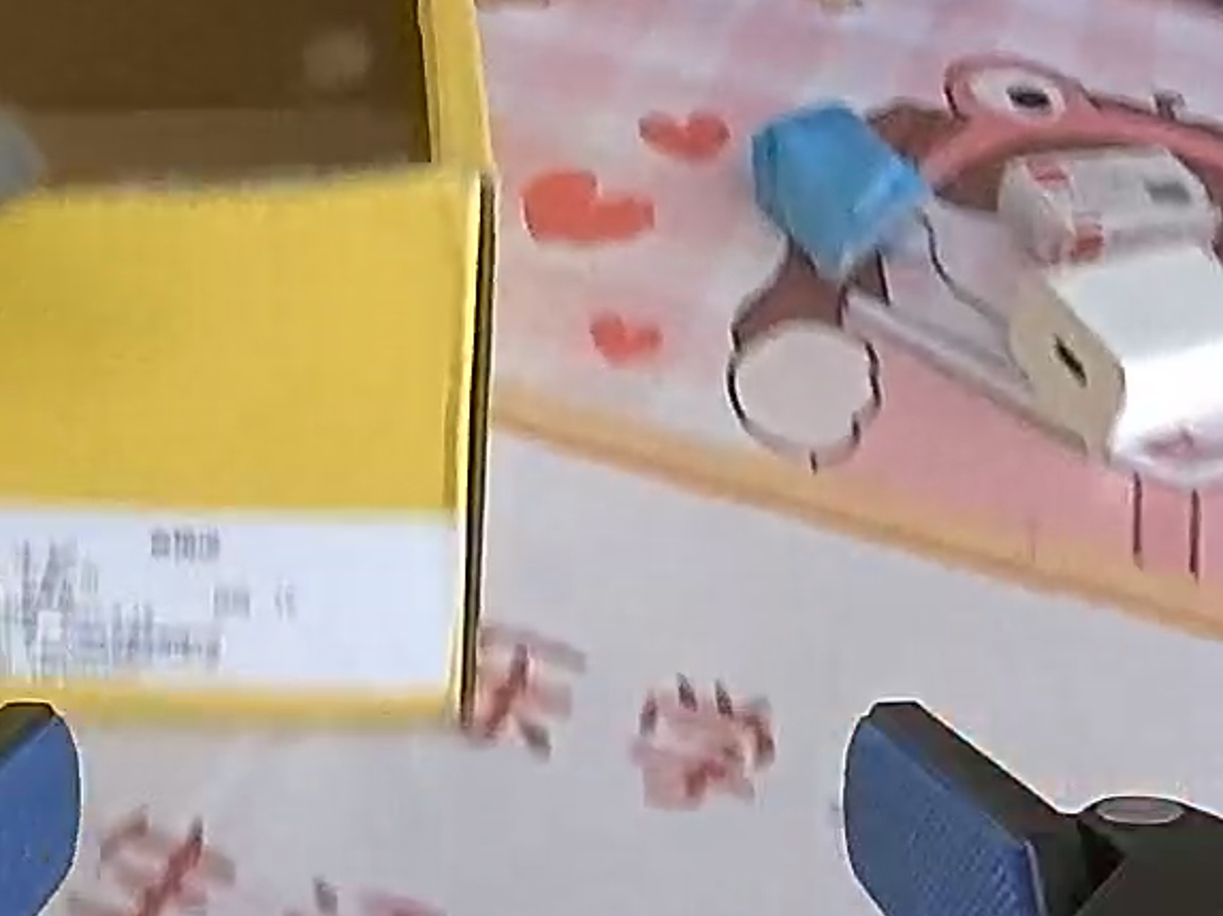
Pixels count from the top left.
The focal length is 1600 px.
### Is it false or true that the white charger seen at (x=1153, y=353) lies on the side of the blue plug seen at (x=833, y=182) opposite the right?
false

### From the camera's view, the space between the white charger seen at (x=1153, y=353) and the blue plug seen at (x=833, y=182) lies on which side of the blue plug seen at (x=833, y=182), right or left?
right

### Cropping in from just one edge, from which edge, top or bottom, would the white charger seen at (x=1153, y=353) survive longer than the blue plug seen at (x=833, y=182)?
top

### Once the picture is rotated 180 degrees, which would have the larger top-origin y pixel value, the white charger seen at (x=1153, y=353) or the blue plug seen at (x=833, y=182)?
the blue plug

